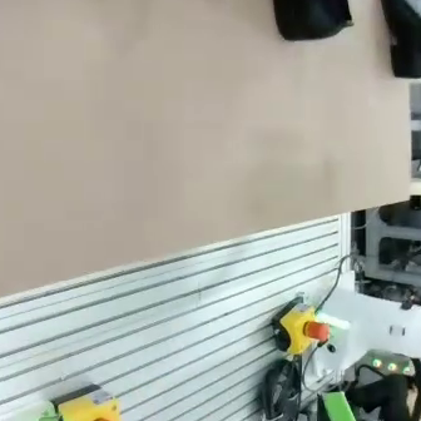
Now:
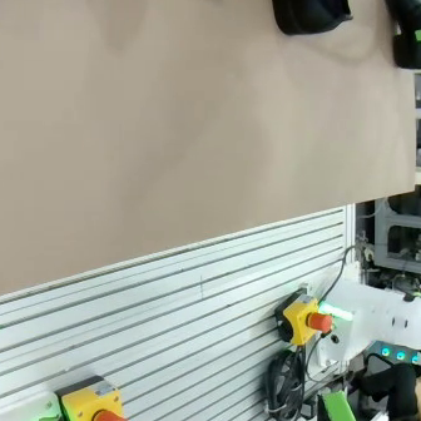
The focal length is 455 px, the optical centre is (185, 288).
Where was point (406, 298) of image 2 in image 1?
[403, 307]
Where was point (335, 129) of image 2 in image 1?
[333, 137]
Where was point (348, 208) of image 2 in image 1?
[344, 217]
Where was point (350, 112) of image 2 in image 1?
[347, 119]
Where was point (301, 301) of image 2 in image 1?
[298, 310]
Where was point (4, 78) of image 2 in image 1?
[7, 74]
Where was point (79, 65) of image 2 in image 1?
[83, 64]
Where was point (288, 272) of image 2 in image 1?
[285, 281]
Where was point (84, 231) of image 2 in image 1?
[85, 233]
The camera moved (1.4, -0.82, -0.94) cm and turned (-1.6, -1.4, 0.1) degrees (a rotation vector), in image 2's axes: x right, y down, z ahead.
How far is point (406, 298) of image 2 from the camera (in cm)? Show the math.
In image 1: (403, 307)
Lens distortion: too large to triangulate
Depth by eye ≈ 89.2 cm
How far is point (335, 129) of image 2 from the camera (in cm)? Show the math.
In image 1: (333, 137)
Lens distortion: too large to triangulate
Depth by eye ≈ 70.4 cm
